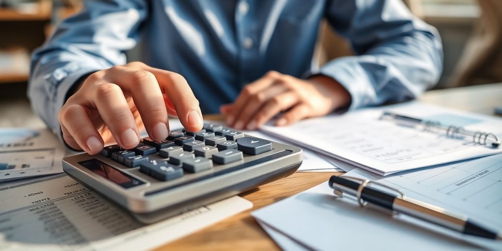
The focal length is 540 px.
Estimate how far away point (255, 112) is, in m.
0.553
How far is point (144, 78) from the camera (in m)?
0.416
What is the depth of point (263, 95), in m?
0.568
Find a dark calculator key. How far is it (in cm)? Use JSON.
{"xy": [253, 145], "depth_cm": 38.2}
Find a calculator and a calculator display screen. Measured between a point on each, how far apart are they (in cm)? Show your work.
Calculator: at (183, 169), depth ≈ 34.4 cm
Calculator display screen: at (111, 173), depth ≈ 34.9 cm
Difference in the image plane ≈ 4.7 cm
Depth difference = 34.9 - 34.4 = 0.5 cm
Distance = √(difference in the image plane² + depth difference²) = √(4.7² + 0.5²) = 4.7 cm
